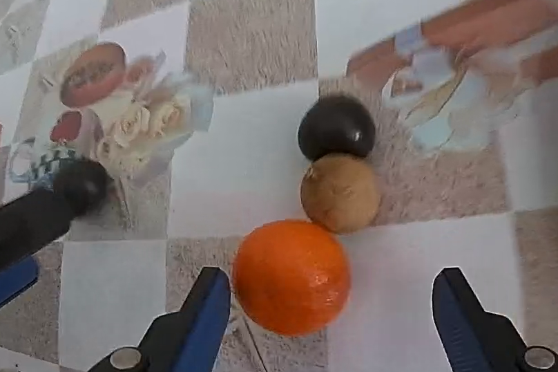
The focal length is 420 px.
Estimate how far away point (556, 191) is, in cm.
13.4
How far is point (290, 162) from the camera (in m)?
0.162
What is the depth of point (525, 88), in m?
0.147
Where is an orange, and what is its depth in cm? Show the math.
Position in the image: (293, 280)
Edge pixels: (291, 220), (291, 335)
Size in the image = 335 - 220 = 115 px
Actual size: about 3.5 cm
Depth = focal length * actual size / size in the image = 420 * 3.5 / 115 = 12.8 cm
